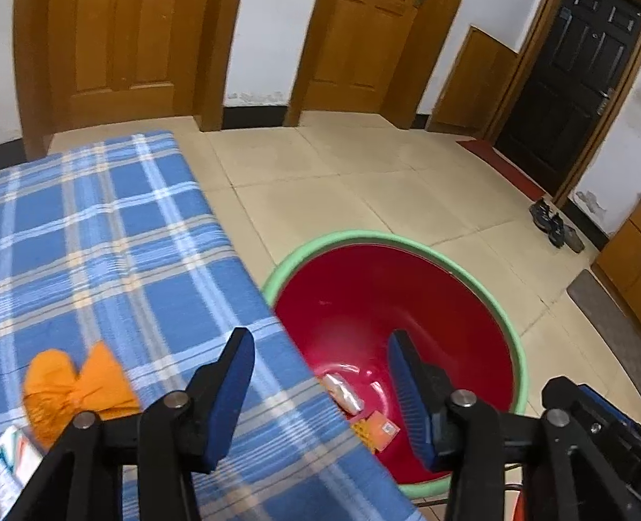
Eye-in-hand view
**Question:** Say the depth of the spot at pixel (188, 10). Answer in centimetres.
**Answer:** 110.5 centimetres

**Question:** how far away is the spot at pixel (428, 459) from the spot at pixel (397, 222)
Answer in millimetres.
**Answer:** 1288 millimetres

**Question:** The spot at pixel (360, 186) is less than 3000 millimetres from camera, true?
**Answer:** yes

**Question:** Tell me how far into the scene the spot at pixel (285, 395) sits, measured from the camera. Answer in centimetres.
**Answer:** 17.5 centimetres

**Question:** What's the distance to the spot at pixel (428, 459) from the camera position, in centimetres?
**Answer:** 6.7 centimetres

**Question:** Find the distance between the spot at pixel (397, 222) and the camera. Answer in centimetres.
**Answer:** 130.6 centimetres

